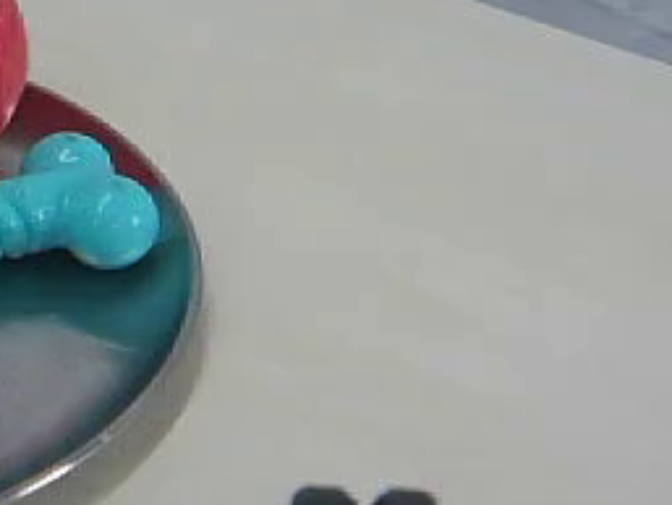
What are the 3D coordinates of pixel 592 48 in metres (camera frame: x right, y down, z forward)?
(0.134, -0.107, 0.675)

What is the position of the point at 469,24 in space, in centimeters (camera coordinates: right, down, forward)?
(6.9, -11.8, 66.8)

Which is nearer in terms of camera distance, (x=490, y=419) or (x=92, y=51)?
(x=490, y=419)

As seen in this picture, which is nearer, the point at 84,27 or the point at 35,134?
the point at 35,134

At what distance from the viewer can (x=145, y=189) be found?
0.441m

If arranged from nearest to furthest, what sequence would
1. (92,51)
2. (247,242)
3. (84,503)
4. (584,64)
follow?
(84,503) < (247,242) < (92,51) < (584,64)

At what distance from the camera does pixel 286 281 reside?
452mm

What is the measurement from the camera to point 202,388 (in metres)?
0.396

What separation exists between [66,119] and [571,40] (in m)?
0.309

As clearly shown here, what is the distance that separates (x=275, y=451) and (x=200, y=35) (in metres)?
0.271

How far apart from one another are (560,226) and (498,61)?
0.480 ft

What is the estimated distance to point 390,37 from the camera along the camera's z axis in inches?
25.09

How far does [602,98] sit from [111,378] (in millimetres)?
333

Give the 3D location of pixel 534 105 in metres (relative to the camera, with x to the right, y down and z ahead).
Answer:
(0.093, -0.069, 0.606)

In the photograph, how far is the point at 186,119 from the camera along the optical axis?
53.0 cm

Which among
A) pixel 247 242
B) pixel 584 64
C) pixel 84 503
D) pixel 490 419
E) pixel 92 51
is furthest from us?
pixel 584 64

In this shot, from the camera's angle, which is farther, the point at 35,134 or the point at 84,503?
the point at 35,134

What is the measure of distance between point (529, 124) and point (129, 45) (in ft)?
0.604

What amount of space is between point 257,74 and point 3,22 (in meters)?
0.158

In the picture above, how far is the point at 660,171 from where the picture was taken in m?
0.578

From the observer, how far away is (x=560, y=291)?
0.481 metres

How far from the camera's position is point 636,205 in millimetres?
547

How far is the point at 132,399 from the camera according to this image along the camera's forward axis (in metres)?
0.373
